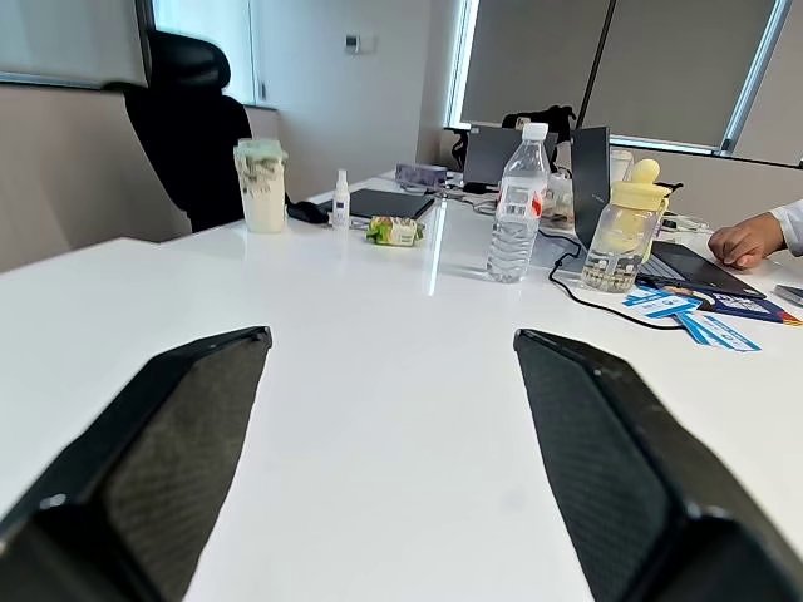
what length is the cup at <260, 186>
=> Maybe 6.1 inches.
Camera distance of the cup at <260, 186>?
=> Depth: 25.2 inches.
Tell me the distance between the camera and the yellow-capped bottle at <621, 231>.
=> That's 22.0 inches.
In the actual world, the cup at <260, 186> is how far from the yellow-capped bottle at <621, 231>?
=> Just about 22.6 inches.
